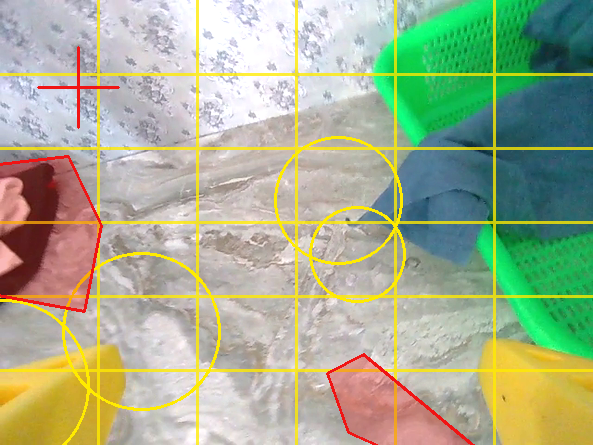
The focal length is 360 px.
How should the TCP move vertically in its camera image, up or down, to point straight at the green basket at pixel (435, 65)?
up
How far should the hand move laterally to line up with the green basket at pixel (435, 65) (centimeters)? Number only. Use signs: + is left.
-15.4
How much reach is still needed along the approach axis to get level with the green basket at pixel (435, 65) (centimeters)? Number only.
36.7
